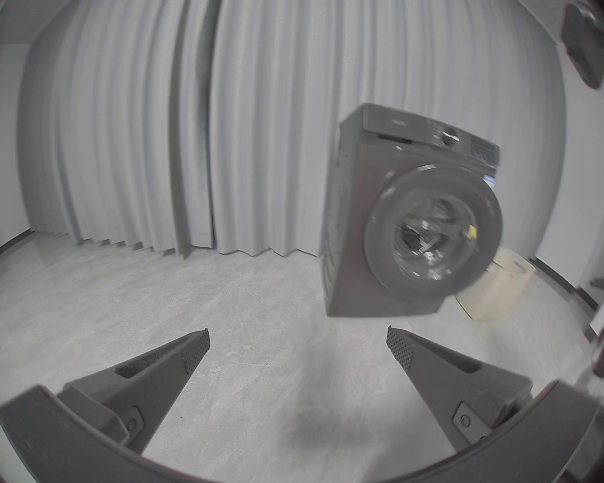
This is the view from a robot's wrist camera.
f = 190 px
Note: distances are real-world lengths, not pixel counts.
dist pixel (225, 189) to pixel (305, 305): 0.799 metres
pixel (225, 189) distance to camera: 1.051 metres
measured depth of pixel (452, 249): 0.654 metres
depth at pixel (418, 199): 0.541 metres
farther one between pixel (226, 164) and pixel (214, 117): pixel (226, 164)
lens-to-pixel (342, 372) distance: 0.586 metres
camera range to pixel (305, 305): 0.886 metres
